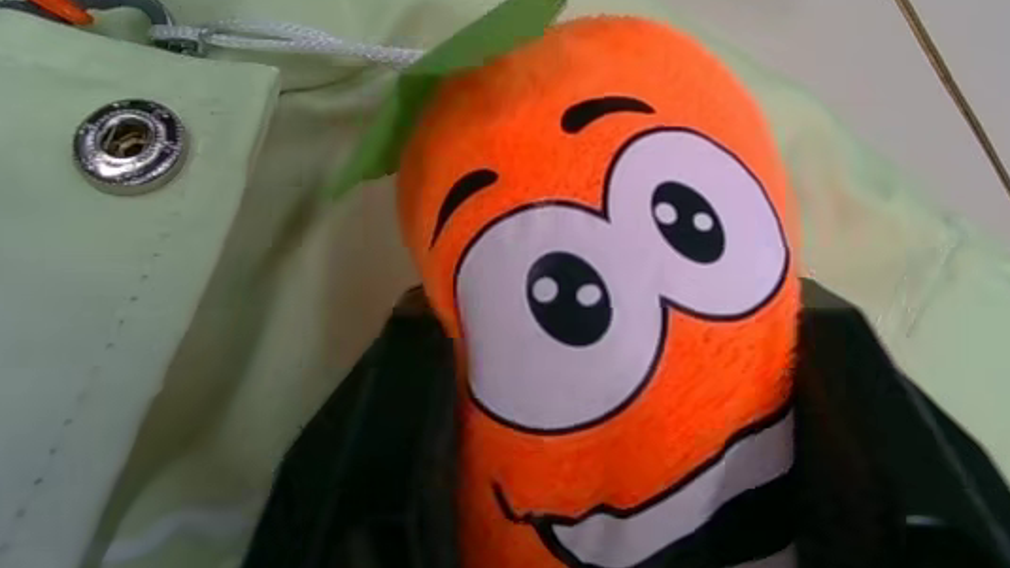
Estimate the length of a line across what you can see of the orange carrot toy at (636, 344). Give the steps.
Actual size ≈ 3.2 cm
Endpoints: (457, 353), (793, 338)
Size in pixels = sqrt((793 - 457)^2 + (353 - 338)^2) = 336 px
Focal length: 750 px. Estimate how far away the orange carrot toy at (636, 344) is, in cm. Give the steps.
Distance = focal length * actual size / size in pixels = 750 * 3.2 / 336 = 7.1 cm
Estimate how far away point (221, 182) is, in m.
0.088
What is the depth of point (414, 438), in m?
0.062
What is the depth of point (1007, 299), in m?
0.127
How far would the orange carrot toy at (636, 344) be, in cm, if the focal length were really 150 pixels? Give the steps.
Distance = focal length * actual size / size in pixels = 150 * 3.2 / 336 = 1.4 cm
